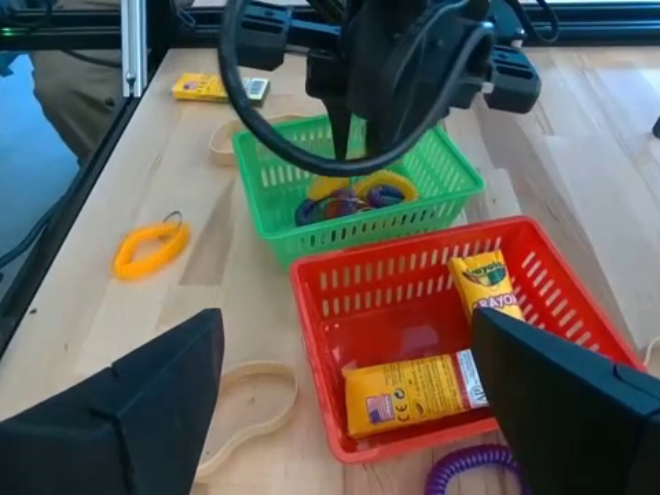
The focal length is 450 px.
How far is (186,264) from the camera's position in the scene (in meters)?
0.325

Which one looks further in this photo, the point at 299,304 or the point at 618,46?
the point at 618,46

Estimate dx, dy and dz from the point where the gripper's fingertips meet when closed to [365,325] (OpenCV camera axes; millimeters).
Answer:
(16, 32, 180)

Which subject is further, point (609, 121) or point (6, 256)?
point (609, 121)

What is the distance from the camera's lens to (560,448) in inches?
3.02

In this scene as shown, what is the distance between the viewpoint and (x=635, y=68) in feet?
1.630

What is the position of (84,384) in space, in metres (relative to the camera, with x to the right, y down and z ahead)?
(-0.037, 0.021, 0.065)

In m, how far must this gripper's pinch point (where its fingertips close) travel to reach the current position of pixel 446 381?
0.143

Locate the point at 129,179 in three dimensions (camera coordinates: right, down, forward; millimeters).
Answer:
(-176, -60, 384)

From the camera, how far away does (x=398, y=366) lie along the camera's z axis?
24.4cm

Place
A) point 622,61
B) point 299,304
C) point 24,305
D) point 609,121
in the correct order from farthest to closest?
point 622,61, point 609,121, point 24,305, point 299,304

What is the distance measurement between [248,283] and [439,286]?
131 millimetres

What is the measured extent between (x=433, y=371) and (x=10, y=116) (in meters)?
2.340

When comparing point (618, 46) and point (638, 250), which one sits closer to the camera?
point (638, 250)

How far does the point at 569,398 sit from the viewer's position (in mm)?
74

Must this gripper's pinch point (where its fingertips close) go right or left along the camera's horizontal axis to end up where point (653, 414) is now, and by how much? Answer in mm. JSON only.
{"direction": "right", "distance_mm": 37}

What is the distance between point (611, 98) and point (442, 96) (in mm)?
364

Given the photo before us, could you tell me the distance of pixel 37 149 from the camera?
1759mm

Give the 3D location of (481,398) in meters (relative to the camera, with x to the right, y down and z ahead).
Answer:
(0.076, 0.075, 0.224)

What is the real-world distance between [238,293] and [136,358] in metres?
0.236

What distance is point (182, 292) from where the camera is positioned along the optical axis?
30.9cm

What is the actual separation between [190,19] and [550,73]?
0.421 meters

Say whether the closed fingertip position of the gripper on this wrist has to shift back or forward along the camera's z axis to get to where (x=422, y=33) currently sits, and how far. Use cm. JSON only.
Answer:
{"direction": "forward", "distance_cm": 8.4}

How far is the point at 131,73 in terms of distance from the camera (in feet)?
1.549

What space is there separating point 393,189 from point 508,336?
0.253 metres

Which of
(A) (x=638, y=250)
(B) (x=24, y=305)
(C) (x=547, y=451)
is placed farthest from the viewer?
(A) (x=638, y=250)

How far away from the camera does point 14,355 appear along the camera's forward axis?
0.278 m
